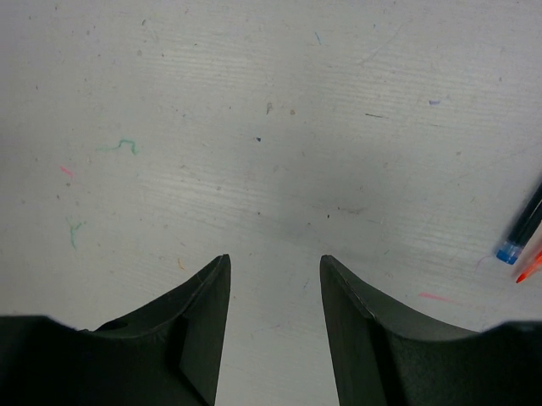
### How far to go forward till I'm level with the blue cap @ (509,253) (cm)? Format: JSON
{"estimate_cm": 1.8}

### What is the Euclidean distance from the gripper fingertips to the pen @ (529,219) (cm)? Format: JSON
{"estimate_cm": 14.4}

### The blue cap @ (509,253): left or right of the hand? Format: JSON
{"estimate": "right"}

